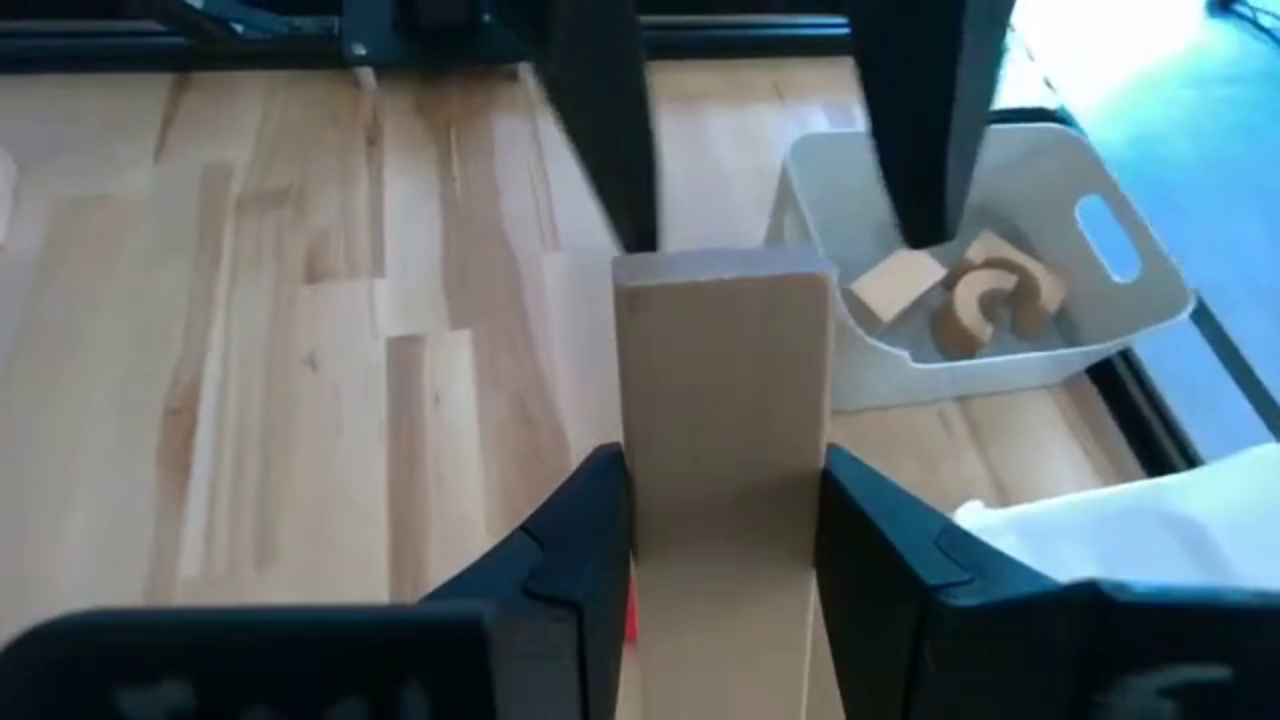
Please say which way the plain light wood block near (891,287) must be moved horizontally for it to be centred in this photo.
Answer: left
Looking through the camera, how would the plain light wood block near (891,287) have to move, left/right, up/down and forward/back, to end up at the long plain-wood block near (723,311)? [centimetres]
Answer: left 12.9 / down 3.7 / back 29.0
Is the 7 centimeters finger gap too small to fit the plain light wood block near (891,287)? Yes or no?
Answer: No.
